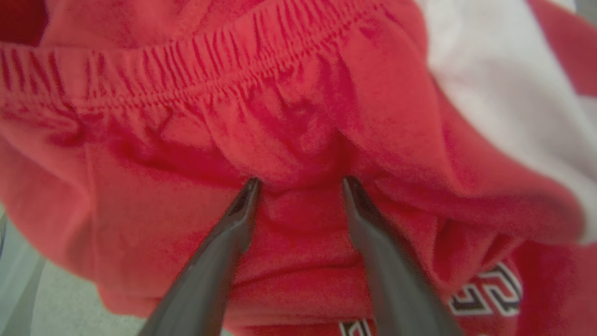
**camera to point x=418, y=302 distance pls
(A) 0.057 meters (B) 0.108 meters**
(A)

